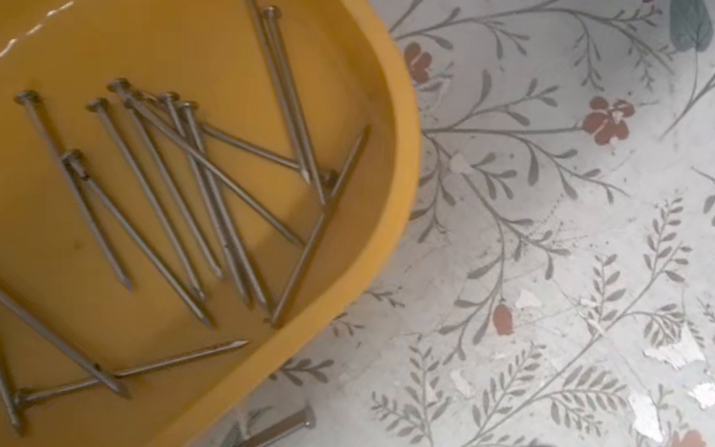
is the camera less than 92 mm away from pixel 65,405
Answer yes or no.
No

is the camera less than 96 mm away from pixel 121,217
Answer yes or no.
No

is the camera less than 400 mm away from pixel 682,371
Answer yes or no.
Yes

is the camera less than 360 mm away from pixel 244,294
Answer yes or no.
Yes

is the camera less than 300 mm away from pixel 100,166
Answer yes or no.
Yes

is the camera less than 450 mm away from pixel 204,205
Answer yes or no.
Yes

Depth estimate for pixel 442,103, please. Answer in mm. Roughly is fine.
211 mm

